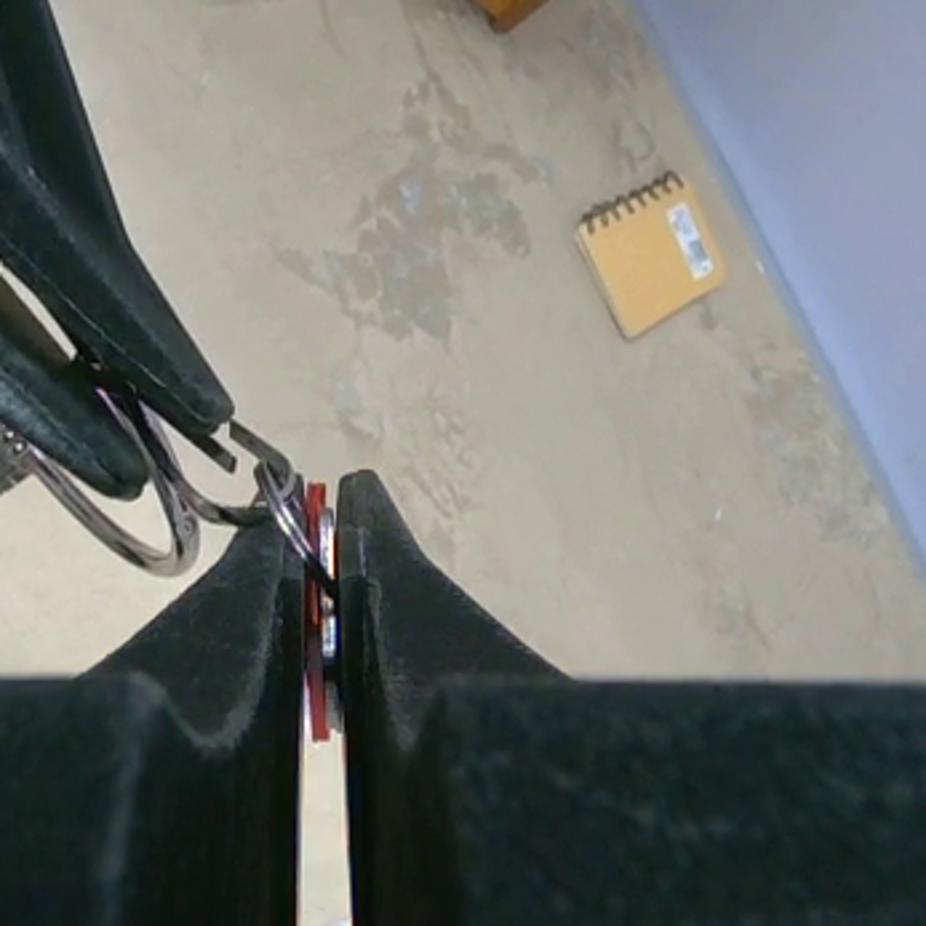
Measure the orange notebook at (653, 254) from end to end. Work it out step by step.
Real size ~ 8.4 cm
Opposite edges: (624, 196), (680, 309)
Size in the image = sqrt((680 - 624)**2 + (309 - 196)**2) = 126 px
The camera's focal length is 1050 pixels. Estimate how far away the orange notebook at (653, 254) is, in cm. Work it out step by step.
Depth = focal length * real size / size in the image = 1050 * 8.4 / 126 = 70.0 cm
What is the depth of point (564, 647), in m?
0.632
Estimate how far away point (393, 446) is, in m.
0.605
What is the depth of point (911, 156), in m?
0.672
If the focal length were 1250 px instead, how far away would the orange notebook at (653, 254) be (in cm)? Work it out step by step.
Depth = focal length * real size / size in the image = 1250 * 8.4 / 126 = 83.3 cm
